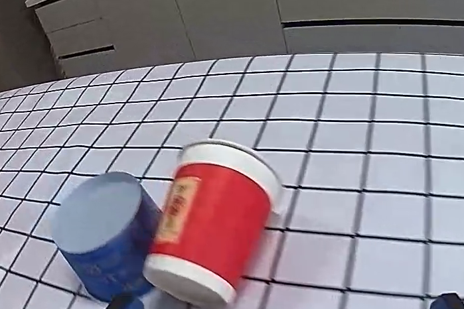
How much length does the red cup near x=223, y=195 have? Tell me briefly. -> close to 9.0 cm
How wide is the red cup near x=223, y=195, so I know how far to open the claw? Tell me briefly. -> Best guess: 5.5 cm.
From this vantage point, how far off is the blue can near x=105, y=225? Tell me briefly. -> Close to 22.4 cm.
